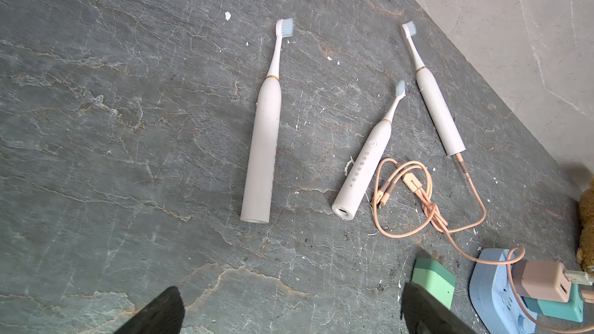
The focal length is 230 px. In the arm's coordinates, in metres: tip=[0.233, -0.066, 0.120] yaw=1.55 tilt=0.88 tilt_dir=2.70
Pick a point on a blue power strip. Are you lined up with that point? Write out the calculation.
Blue power strip: pixel (489, 296)
Spot straight below the gripper: (236, 278)
Gap right in the image ≈ 0.312 m
Gap up in the image ≈ -0.033 m
Image right, in the arm's axes = (cos(yaw), sin(yaw)) = (cos(1.55), sin(1.55)) = (0.021, 1.000)
Image up, in the arm's axes = (-sin(yaw), cos(yaw)) = (-1.000, 0.021)
Move = gap right * image right + gap up * image up = 0.312 * (0.021, 1.000) + (-0.033) * (-1.000, 0.021) = (0.040, 0.311) m
New position = tip + move = (0.233, -0.066) + (0.040, 0.311) = (0.273, 0.245) m
Length of the move = sqrt(0.040^2 + 0.311^2) = 0.314 m
Lined up (within 0.02 m)? 0.314 >= 0.02, so no
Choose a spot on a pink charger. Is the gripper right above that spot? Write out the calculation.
Pink charger: pixel (538, 279)
Spot straight below the gripper: (236, 278)
Gap right in the image ≈ 0.356 m
Gap up in the image ≈ -0.014 m
Image right, in the arm's axes = (cos(yaw), sin(yaw)) = (cos(1.55), sin(1.55)) = (0.021, 1.000)
Image up, in the arm's axes = (-sin(yaw), cos(yaw)) = (-1.000, 0.021)
Move = gap right * image right + gap up * image up = 0.356 * (0.021, 1.000) + (-0.014) * (-1.000, 0.021) = (0.021, 0.356) m
New position = tip + move = (0.233, -0.066) + (0.021, 0.356) = (0.254, 0.290) m
Length of the move = sqrt(0.021^2 + 0.356^2) = 0.357 m
Lined up (within 0.02 m)? 0.357 >= 0.02, so no
